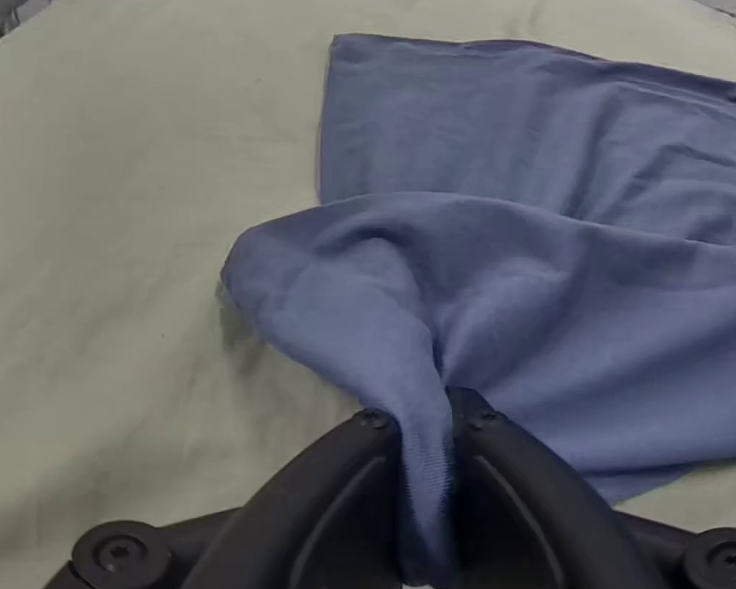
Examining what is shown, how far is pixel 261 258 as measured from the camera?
0.172 metres

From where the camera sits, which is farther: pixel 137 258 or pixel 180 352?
pixel 137 258

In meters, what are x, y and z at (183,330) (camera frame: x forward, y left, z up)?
(0.164, 0.077, -0.017)

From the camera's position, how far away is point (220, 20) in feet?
1.210

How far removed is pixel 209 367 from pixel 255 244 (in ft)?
0.183

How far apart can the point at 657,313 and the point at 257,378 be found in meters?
0.173

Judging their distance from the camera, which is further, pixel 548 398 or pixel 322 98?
pixel 322 98

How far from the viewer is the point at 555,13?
393 millimetres

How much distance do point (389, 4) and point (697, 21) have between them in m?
0.633

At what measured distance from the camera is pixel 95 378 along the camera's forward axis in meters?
0.151

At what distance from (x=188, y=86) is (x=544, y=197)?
0.275m

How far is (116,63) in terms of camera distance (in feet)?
1.050

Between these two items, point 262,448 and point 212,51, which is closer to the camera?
point 262,448

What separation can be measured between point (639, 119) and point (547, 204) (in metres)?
0.150

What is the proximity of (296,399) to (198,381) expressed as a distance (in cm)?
4.0

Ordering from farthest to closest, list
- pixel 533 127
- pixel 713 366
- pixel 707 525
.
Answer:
1. pixel 533 127
2. pixel 713 366
3. pixel 707 525

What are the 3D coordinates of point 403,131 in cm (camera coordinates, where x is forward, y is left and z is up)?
(23.4, -2.0, 9.8)

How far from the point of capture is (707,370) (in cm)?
14.6

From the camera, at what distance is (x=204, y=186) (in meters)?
0.212

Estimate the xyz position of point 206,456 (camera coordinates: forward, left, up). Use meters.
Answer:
(0.137, 0.058, -0.059)

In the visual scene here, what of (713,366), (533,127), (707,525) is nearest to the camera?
(707,525)

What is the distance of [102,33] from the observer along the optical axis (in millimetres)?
385

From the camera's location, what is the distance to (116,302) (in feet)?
0.564
